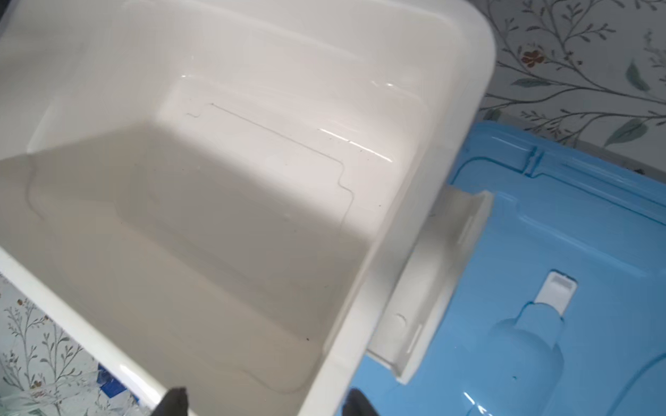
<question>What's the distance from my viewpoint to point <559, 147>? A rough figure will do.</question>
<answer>32 cm.</answer>
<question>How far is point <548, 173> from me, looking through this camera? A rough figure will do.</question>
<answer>33 cm.</answer>
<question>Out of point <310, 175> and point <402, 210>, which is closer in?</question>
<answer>Point <402, 210>.</answer>
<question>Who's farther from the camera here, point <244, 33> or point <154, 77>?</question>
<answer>Point <154, 77>.</answer>
